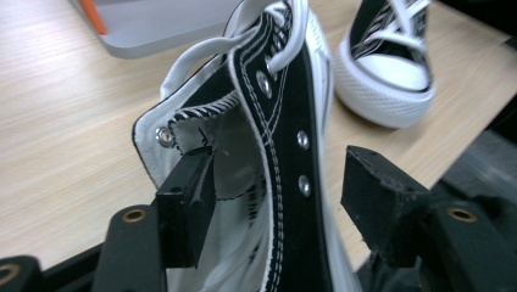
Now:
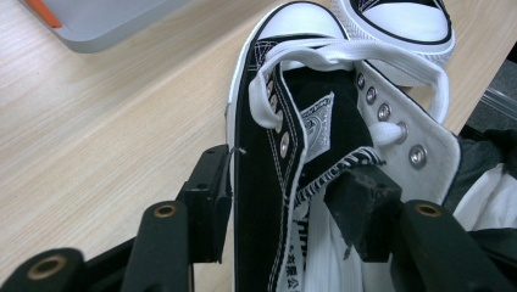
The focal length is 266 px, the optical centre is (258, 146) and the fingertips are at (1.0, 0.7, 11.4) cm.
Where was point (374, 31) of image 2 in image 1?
[364, 74]
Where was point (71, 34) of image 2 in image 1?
[113, 41]
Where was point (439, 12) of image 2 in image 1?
[422, 68]
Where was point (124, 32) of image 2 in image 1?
[158, 47]
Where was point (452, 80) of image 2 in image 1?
[435, 135]
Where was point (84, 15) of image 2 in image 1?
[128, 29]
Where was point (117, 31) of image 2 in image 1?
[152, 45]
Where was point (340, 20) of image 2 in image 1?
[336, 62]
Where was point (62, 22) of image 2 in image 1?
[109, 31]
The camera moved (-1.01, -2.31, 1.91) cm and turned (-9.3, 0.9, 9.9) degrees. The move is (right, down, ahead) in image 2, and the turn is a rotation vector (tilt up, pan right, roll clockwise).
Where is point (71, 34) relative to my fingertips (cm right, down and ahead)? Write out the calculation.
In image 1: (113, 41)
Lens distortion: small
With the camera's turn undone = (113, 41) rotated by (9.3, -0.9, -9.9) degrees = (75, 16)
Disparity in y = 16 - 34 = -18 px
Pixels from centre = 16 - 146 = -130 px
Depth = (focal length × move down - pixels from centre × move ahead) / disparity = (266 × (-2.31) - (-130) × 1.91) / (-18) = (-614.46 - (-248.3)) / (-18) = -366.16 / (-18) = 20.3 cm
Right of the camera ≈ -14.5 cm
Down from the camera ≈ -8.7 cm
Offset = (right, down, depth) - fingertips = (-14.5, -8.7, 20.3) - (1.0, 0.7, 11.4) = (-15.5, -9.4, 8.9) cm
Between the fingers? no
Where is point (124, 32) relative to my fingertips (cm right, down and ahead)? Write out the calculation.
In image 1: (158, 47)
Lens distortion: small
With the camera's turn undone = (158, 47) rotated by (9.3, -0.9, -9.9) degrees = (125, 15)
Disparity in y = 15 - 32 = -17 px
Pixels from centre = 15 - 146 = -131 px
Depth = (focal length × move down - pixels from centre × move ahead) / disparity = (266 × (-2.31) - (-131) × 1.91) / (-17) = (-614.46 - (-250.21)) / (-17) = -364.25 / (-17) = 21.4 cm
Right of the camera ≈ -10.9 cm
Down from the camera ≈ -9.3 cm
Offset = (right, down, depth) - fingertips = (-10.9, -9.3, 21.4) - (1.0, 0.7, 11.4) = (-11.9, -10.0, 10.0) cm
Between the fingers? no
